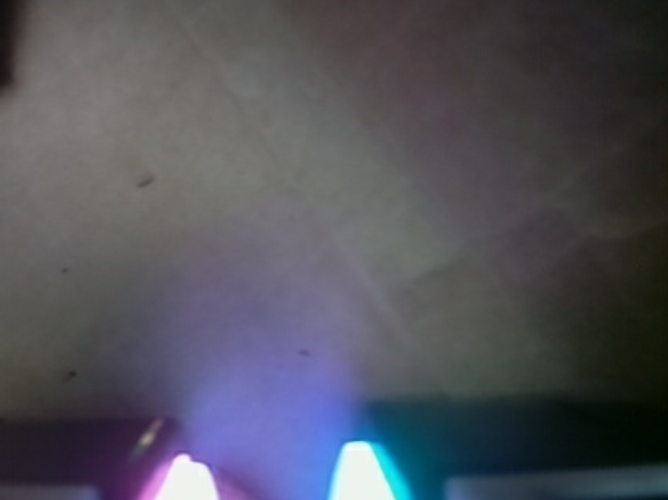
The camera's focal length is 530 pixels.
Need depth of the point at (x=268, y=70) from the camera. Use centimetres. 6.2 cm
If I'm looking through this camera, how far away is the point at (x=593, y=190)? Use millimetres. 62 mm
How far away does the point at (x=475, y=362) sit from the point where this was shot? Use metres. 0.068 m
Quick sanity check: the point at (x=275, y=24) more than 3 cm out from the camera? Yes
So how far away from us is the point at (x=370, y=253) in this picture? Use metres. 0.065 m
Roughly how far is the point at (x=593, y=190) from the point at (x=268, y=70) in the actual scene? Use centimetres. 3.9 cm
